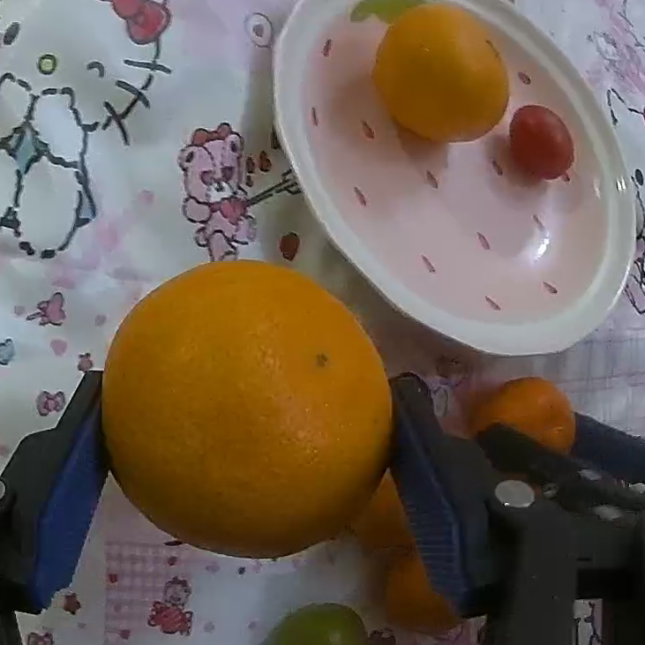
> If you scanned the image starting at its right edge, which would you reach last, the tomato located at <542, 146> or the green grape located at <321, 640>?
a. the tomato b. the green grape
b
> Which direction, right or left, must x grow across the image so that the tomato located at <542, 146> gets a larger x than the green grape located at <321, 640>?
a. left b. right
b
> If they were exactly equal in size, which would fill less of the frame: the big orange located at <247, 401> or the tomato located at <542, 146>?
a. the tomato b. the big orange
a
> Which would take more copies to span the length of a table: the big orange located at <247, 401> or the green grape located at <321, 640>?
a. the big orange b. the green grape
b
